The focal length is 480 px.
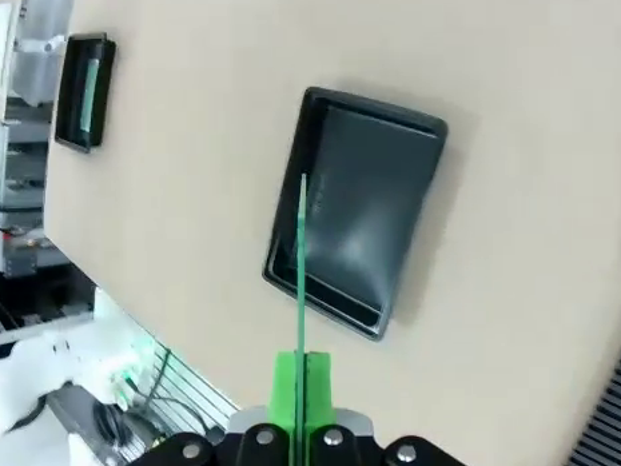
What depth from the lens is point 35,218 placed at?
6.259ft

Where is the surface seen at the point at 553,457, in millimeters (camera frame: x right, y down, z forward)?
(202, 182, 327)

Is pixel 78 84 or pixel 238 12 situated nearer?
pixel 238 12

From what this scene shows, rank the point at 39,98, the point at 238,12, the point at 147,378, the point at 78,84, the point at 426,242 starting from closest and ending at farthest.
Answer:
the point at 426,242 → the point at 238,12 → the point at 78,84 → the point at 147,378 → the point at 39,98

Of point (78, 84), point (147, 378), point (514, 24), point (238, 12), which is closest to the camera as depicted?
point (514, 24)

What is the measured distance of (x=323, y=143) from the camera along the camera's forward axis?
44.2 centimetres

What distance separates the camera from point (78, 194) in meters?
0.76

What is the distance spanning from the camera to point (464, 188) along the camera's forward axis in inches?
14.48

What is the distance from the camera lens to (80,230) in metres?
0.76

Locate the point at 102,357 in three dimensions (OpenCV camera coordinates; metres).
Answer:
(-0.409, 0.243, 0.855)

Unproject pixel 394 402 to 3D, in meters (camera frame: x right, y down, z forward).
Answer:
(0.079, 0.156, 0.419)

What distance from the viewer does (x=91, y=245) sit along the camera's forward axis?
29.12 inches

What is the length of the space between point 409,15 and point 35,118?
1.94 metres

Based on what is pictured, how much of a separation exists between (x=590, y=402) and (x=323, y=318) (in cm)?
26.0

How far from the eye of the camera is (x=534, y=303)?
0.34 metres

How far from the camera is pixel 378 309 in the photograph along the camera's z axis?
0.42 metres

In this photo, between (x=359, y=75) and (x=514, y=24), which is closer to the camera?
(x=514, y=24)

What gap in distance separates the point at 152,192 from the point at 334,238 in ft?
0.97

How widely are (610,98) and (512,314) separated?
0.601 feet

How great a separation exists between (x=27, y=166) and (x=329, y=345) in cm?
228.1

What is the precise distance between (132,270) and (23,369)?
1.078 ft

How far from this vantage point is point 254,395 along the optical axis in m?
0.53

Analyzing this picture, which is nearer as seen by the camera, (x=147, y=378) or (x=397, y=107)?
(x=397, y=107)
